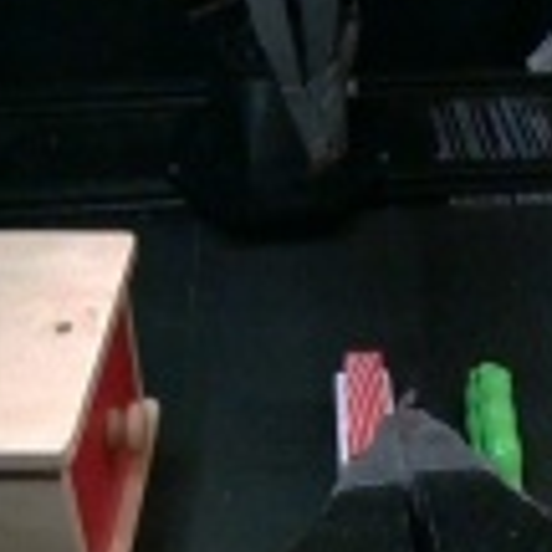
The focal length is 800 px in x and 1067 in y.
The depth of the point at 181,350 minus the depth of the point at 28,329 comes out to 0.16 m.
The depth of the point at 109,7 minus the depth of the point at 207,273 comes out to 0.22 m.
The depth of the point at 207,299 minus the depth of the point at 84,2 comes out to -0.24 m.
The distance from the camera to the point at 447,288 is 0.62 m.
